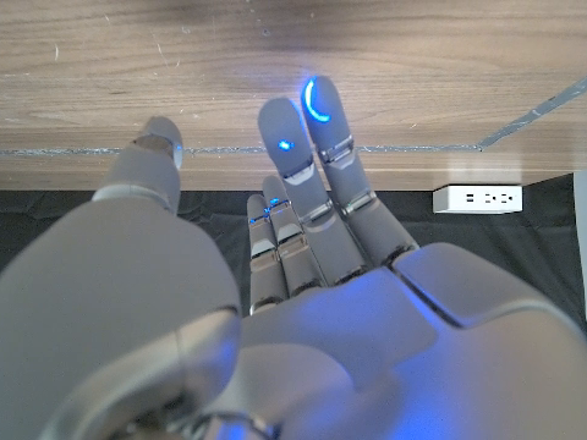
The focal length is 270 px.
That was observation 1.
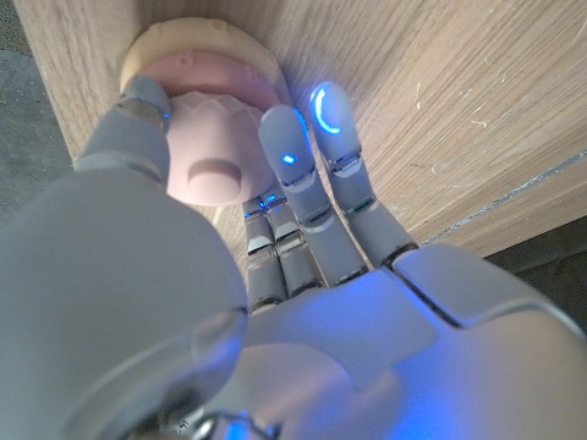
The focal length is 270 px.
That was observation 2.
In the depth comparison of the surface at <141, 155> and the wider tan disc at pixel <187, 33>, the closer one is the surface at <141, 155>.
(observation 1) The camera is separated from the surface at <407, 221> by 58.0 cm.
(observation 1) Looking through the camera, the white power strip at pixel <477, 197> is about 50.6 cm away.
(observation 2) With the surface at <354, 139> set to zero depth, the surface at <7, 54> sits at 80.6 cm.
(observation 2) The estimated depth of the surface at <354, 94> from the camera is 18.1 cm.
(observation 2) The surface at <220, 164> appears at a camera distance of 12.8 cm.
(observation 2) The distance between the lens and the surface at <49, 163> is 89.2 cm.
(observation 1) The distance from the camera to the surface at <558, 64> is 17.3 cm.
